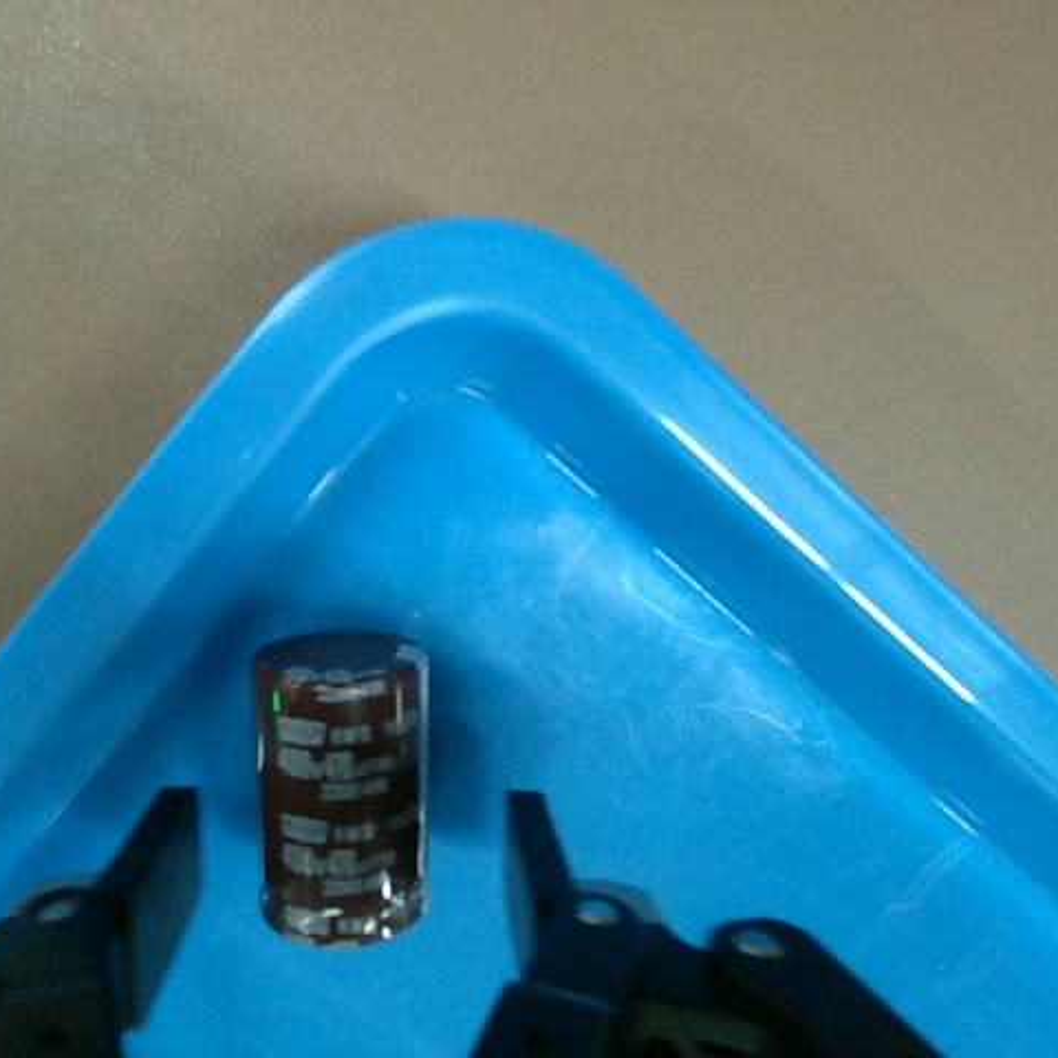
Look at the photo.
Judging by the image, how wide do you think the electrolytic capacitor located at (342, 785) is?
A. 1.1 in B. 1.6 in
A.

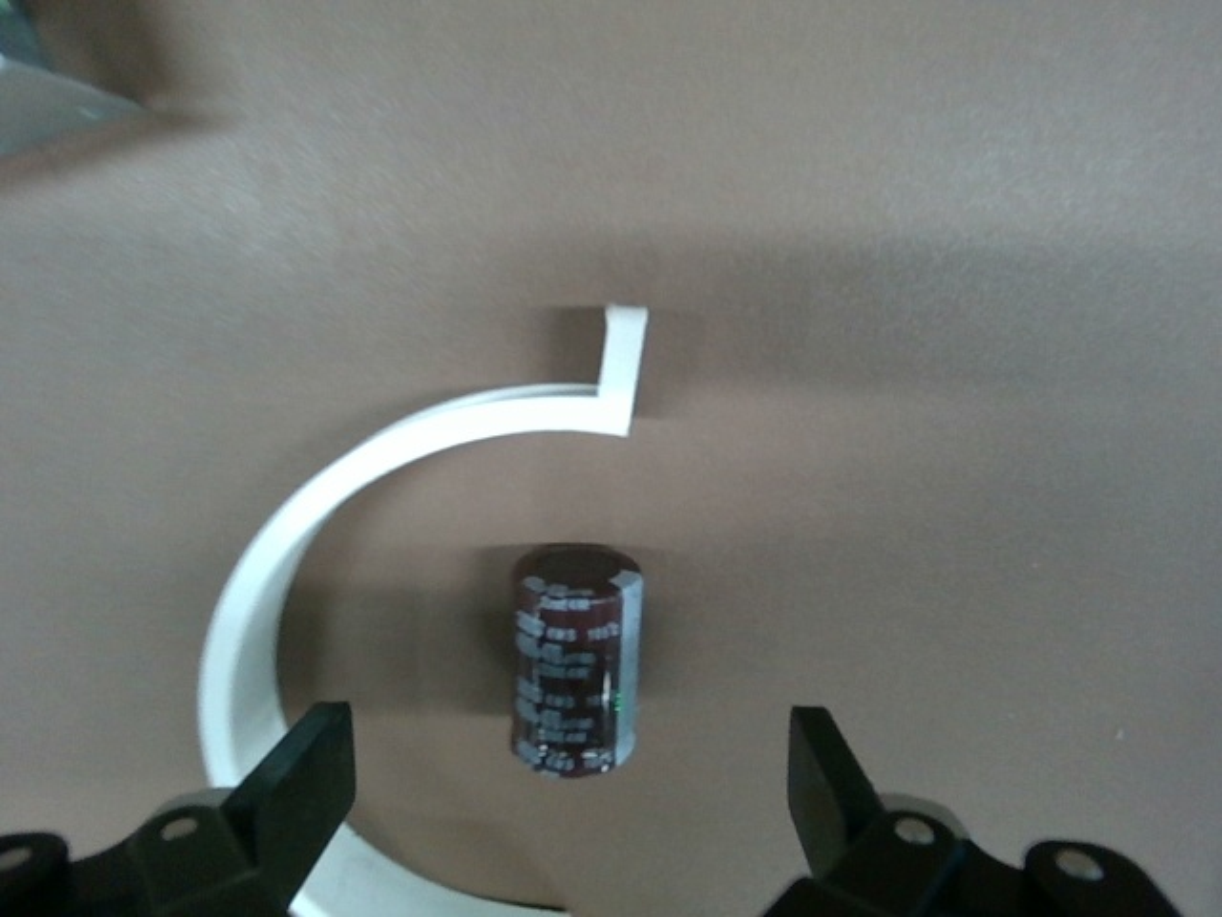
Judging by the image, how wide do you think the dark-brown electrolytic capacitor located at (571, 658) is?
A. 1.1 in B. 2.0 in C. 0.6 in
A.

